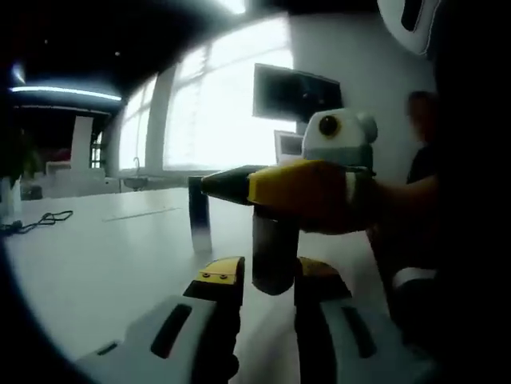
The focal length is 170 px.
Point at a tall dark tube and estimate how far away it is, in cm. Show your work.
Pixel: (200, 214)
Edges: (189, 215), (209, 213)
Span in the image = sqrt((209 - 189)**2 + (215 - 213)**2) = 20 px
Real span ~ 3.1 cm
Distance = focal length * real span / span in the image = 170 * 3.1 / 20 = 26.4 cm
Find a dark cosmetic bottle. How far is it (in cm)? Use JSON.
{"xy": [271, 260], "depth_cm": 9.1}
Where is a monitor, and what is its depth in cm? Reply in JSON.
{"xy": [297, 94], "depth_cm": 90.8}
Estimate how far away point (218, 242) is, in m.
0.309
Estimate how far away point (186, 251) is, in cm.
26.1
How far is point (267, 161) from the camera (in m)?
1.324
